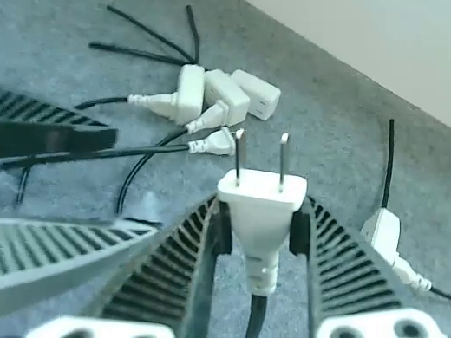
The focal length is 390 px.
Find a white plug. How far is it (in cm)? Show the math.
Position in the image: (220, 87)
Edge pixels: (204, 75), (245, 119)
Span in pixels = √((245 − 204)² + (119 − 75)²) = 60 px
Physical span ≈ 5.2 cm
Distance from the camera = focal length × physical span ÷ span in pixels = 390 × 5.2 ÷ 60 = 33.8 cm
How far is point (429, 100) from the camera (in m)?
0.466
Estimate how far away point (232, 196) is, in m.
0.115
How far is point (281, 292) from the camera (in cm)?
26.1
